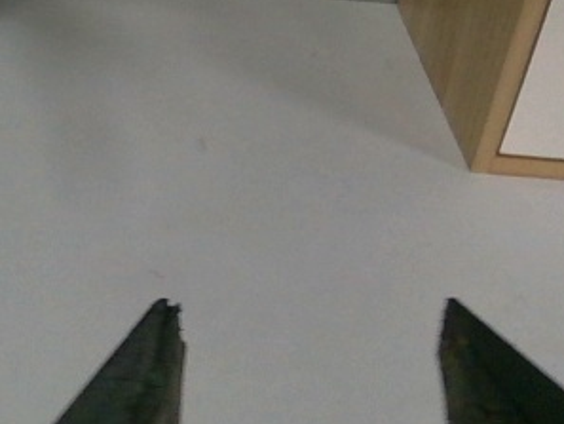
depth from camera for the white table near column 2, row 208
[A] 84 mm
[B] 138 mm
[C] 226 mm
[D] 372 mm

D

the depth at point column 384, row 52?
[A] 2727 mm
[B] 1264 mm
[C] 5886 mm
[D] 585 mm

D

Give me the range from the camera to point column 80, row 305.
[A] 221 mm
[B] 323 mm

B

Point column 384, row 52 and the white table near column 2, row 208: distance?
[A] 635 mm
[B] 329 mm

B

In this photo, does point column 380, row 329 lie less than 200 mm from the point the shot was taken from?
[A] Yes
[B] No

B

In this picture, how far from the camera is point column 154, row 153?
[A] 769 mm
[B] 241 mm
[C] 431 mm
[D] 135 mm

C

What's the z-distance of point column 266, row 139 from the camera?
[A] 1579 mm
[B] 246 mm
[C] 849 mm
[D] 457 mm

D

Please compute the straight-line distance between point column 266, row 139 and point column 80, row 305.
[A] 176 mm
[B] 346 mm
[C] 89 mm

A

